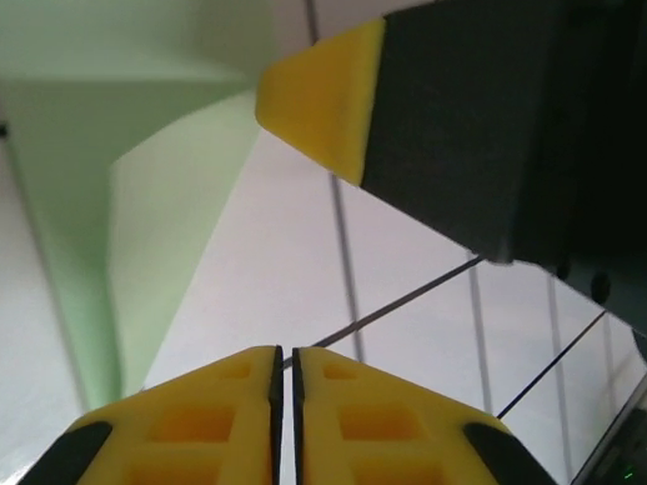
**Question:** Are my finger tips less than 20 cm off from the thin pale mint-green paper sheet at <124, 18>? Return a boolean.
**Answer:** True

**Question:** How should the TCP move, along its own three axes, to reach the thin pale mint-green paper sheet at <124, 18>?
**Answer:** Left by 5.1 cm, up by 5.2 cm, forward by 9.2 cm

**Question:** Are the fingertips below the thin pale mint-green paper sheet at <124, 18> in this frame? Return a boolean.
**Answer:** True

